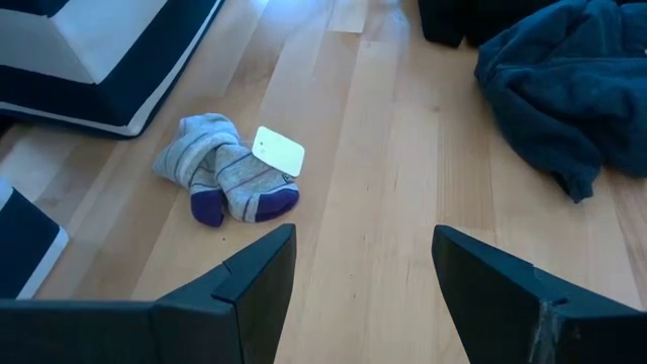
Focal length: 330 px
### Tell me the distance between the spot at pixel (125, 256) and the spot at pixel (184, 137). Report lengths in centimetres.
11.7 cm or so.

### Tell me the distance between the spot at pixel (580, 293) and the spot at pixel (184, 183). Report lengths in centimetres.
29.0 cm or so.

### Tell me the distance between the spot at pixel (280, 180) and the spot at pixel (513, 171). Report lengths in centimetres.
21.4 cm or so.

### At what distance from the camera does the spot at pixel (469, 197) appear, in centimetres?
29.0 cm from the camera.

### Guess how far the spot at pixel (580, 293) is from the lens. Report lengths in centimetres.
I'd estimate 6.1 cm.

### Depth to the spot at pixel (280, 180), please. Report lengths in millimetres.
Roughly 295 mm.

